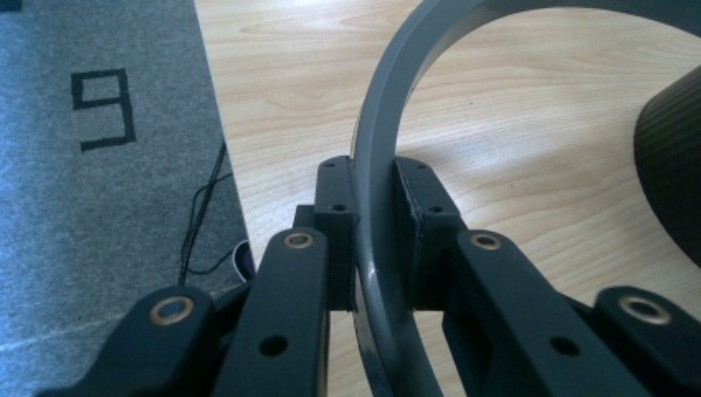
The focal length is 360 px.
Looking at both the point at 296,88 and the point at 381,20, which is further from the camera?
the point at 381,20

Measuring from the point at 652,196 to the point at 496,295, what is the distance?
0.964 feet

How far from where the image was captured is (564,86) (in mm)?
299

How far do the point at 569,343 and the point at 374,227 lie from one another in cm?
5.1

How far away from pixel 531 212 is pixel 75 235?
0.878m

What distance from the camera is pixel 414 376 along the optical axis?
0.266ft

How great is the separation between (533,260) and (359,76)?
17.6cm

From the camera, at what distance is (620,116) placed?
300 mm

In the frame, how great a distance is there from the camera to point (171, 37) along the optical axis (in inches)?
37.91

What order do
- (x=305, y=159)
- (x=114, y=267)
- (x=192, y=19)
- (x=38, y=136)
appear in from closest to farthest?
(x=305, y=159)
(x=114, y=267)
(x=38, y=136)
(x=192, y=19)

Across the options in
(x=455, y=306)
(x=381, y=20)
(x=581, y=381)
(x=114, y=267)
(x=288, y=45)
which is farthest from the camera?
(x=114, y=267)

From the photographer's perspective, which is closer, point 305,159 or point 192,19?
point 305,159

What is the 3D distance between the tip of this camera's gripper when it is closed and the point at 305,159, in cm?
13.1

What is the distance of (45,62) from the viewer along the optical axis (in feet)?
2.863

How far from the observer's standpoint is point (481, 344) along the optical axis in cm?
7.3

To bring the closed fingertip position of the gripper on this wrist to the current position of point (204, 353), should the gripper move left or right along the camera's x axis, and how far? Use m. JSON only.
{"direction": "left", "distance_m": 0.028}

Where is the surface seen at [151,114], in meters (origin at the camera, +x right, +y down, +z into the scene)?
(-0.491, -0.206, 0.879)

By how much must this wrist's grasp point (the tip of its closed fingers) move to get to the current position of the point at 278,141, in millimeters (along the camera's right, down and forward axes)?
(-51, -32, 126)

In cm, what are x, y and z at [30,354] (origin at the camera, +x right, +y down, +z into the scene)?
(-60.5, 29.6, 67.6)

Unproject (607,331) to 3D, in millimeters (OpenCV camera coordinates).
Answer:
(44, 23, 61)

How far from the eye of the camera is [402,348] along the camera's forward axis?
8.3 centimetres

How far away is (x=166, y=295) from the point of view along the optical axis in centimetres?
6.2

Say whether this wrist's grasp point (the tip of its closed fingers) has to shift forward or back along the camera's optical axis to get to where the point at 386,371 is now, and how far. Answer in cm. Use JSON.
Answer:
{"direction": "back", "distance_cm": 2.6}

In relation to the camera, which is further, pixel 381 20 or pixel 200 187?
pixel 200 187

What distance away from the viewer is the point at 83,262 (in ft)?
2.441

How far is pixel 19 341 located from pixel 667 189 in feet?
3.274

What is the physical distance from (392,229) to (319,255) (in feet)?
0.101
